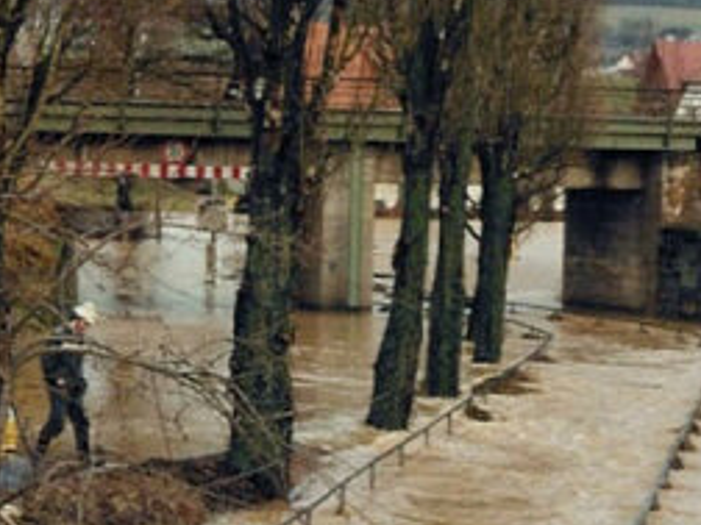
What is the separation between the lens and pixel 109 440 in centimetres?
3056

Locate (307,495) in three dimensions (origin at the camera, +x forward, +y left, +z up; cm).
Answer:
(2773, 48, -260)

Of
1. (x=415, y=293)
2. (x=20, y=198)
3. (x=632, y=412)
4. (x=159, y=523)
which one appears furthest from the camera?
(x=632, y=412)

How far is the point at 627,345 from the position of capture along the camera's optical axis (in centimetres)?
5642

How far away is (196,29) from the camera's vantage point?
29.9 metres

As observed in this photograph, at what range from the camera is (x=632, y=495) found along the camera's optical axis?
3032cm

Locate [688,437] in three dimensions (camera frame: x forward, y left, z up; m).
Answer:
(36.19, -4.94, -2.56)

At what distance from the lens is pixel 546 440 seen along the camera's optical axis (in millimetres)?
35773

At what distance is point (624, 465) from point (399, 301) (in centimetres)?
382

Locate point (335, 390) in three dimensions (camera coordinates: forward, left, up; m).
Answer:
(41.90, 0.26, -2.15)

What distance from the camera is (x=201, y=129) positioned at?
2334 inches

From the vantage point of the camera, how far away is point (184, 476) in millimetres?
26781

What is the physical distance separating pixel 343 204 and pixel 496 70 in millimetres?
21444

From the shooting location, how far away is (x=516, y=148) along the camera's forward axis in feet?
158

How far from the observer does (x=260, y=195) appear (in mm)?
27877

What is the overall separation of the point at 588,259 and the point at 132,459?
4505 centimetres

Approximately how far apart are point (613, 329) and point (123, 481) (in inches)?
1465

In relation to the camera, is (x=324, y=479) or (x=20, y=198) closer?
(x=20, y=198)

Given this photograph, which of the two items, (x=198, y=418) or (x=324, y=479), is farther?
(x=198, y=418)

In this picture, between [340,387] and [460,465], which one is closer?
[460,465]

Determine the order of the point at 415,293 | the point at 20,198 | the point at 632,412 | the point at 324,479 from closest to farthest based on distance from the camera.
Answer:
the point at 20,198 → the point at 324,479 → the point at 415,293 → the point at 632,412

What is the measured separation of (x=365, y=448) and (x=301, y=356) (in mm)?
16279

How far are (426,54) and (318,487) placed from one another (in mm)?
8842
